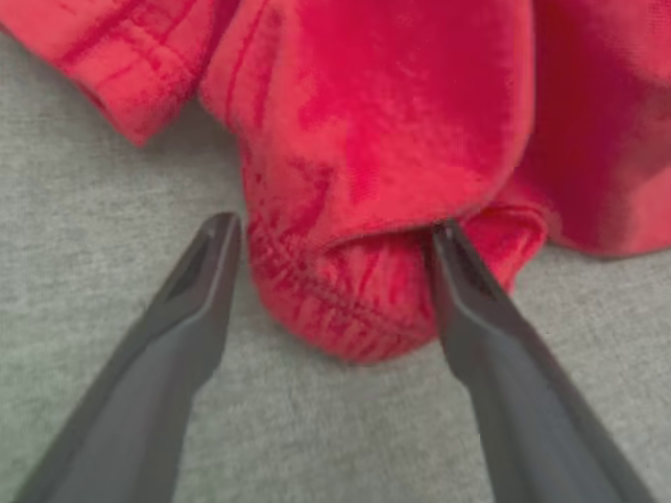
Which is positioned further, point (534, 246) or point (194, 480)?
point (534, 246)

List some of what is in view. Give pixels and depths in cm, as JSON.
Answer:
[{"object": "crumpled red garment", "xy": [348, 292], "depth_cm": 9.7}]

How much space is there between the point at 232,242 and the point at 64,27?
0.192ft

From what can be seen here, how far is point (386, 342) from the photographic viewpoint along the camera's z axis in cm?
10.6

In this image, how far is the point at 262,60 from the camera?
9.6cm

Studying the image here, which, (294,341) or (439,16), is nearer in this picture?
(439,16)

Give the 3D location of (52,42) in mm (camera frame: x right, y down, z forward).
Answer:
(-58, -43, 102)

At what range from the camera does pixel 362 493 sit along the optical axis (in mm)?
103

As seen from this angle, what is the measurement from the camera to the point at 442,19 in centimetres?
8.4

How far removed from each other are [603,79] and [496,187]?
0.028m

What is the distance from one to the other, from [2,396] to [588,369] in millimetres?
125

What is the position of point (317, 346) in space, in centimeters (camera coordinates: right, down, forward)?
(-0.4, 2.0, 11.2)

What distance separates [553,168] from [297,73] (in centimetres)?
6.1

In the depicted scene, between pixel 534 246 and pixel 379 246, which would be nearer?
pixel 379 246

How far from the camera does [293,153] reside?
90mm

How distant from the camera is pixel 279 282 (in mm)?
101

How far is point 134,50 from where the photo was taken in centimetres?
10.2

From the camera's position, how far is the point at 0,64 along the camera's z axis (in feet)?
0.414
